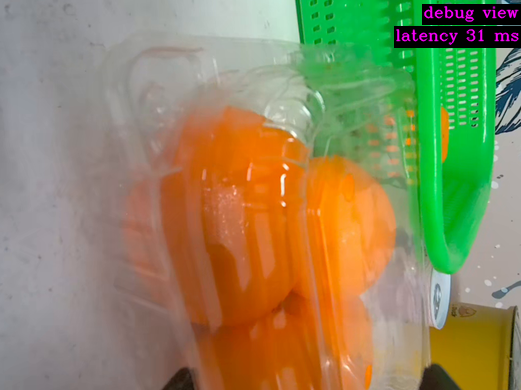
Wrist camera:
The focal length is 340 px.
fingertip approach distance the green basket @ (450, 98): 33.1 centimeters
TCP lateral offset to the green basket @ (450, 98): Right: 15.5 centimeters
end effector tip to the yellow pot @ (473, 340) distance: 32.9 centimeters
